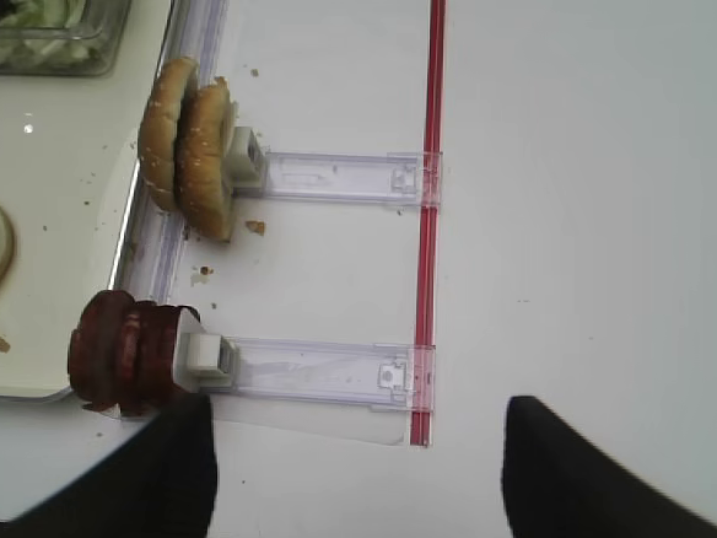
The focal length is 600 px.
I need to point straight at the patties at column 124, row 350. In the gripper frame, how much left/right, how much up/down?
It's 11.6 centimeters left and 7.1 centimeters down in the gripper's frame.
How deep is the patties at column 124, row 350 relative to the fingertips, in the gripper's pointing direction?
Looks like 16.7 centimeters.
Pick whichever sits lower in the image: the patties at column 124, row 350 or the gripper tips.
The gripper tips are lower in the image.
